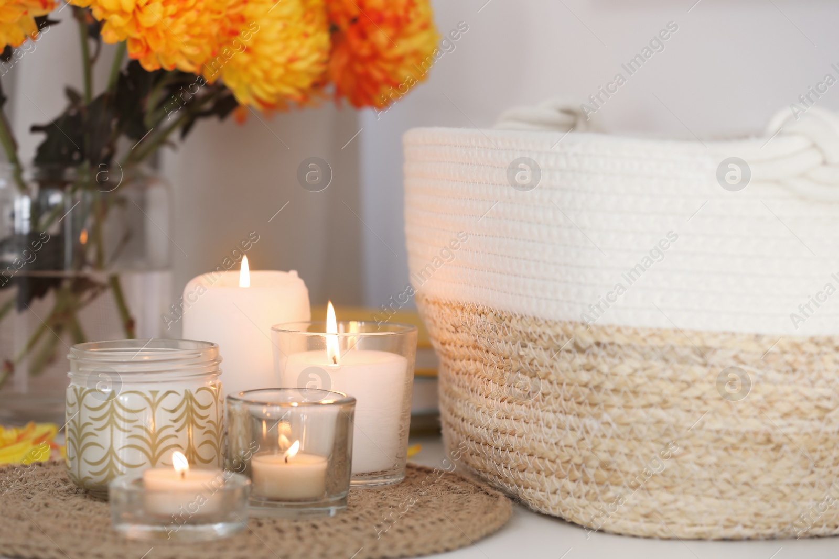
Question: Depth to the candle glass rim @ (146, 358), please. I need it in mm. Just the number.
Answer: 631

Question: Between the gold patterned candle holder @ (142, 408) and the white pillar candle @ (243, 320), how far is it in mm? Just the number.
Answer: 94

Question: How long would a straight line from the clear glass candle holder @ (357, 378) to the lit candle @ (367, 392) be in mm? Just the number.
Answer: 10

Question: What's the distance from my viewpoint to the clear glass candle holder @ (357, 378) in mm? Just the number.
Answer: 671

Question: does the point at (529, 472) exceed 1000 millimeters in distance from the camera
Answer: no

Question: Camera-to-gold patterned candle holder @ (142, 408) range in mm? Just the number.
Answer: 628

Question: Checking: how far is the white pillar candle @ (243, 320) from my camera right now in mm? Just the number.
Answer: 703

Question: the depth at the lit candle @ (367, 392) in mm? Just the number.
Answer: 674

